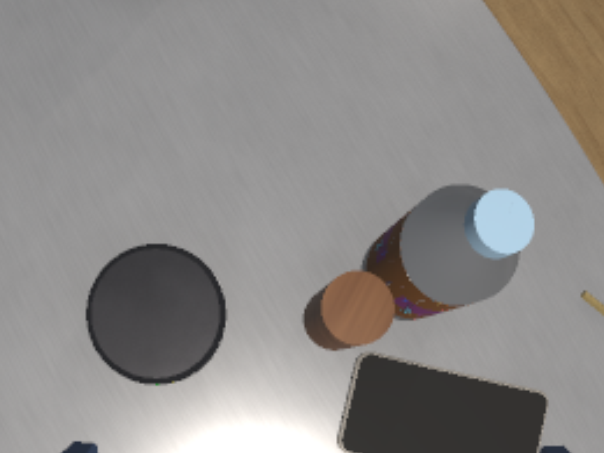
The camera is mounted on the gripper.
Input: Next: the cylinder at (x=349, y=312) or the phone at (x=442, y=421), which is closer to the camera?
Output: The cylinder
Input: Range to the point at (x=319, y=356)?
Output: 16.7 inches
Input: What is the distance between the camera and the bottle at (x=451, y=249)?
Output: 12.2 inches
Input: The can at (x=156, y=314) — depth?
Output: 15.1 inches
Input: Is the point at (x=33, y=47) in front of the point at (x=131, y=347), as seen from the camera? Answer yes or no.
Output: No
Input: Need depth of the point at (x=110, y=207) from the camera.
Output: 16.9 inches
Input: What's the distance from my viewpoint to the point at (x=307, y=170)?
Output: 17.8 inches
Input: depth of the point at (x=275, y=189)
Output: 17.6 inches
